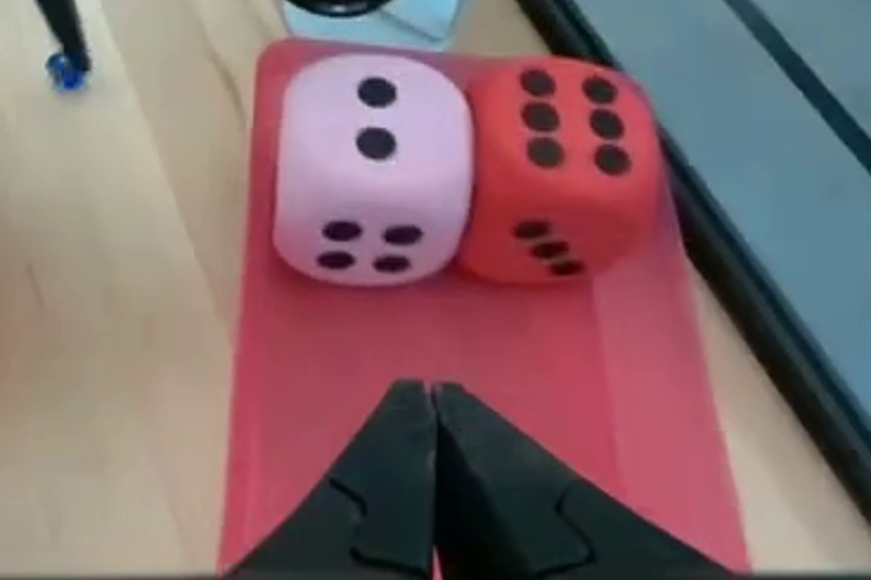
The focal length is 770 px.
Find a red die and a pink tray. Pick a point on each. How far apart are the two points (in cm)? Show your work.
Red die: at (564, 124), depth ≈ 32.6 cm
Pink tray: at (581, 356), depth ≈ 36.9 cm
Offset in the image plane ≈ 10.4 cm
Depth offset = 36.9 − 32.6 = 4.3 cm
Distance = √(offset in the image plane² + depth offset²) = √(10.4² + 4.3²) = 11.3 cm
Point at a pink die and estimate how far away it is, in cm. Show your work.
Position in the image: (375, 133)
Edge pixels: (367, 286), (383, 54)
Size in the image = √((383 − 367)² + (286 − 54)²) = 233 px
True size ≈ 10.3 cm
Depth = focal length × true size / size in the image = 770 × 10.3 / 233 = 34.0 cm
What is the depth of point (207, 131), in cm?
40.1
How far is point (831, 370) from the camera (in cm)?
37.0
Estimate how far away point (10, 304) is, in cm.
34.4
